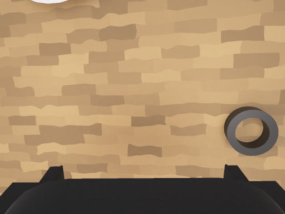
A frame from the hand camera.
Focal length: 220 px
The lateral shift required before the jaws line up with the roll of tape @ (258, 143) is 119 millimetres to the right.
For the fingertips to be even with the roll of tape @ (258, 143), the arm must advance 95 millimetres.
